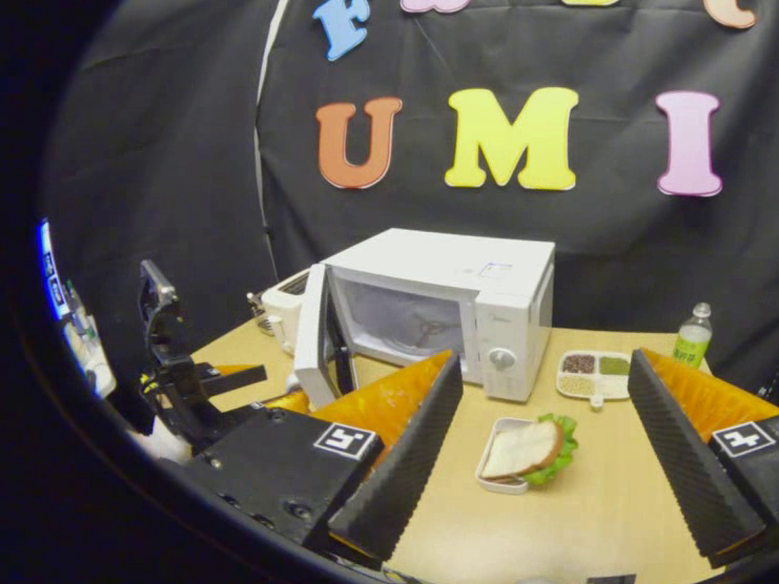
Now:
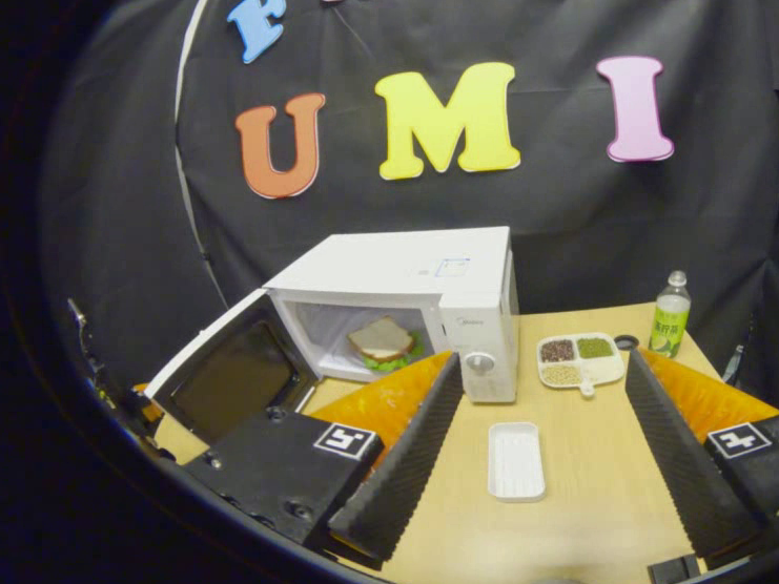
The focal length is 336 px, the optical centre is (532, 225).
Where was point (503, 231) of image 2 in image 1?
[548, 246]
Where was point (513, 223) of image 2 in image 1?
[560, 240]
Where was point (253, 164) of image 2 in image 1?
[328, 154]
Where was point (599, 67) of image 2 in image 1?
[658, 100]
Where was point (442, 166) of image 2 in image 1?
[502, 180]
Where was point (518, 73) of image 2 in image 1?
[581, 99]
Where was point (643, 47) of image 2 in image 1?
[703, 83]
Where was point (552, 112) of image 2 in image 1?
[610, 141]
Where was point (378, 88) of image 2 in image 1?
[452, 101]
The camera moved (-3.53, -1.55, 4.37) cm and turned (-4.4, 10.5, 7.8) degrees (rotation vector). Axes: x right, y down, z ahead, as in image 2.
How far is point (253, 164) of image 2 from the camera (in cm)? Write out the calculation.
Match in image 1: (328, 154)
Lens distortion: too large to triangulate
Depth by eye ≈ 68.9 cm
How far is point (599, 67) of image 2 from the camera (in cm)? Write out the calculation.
Match in image 1: (658, 100)
Lens distortion: too large to triangulate
Depth by eye ≈ 71.8 cm
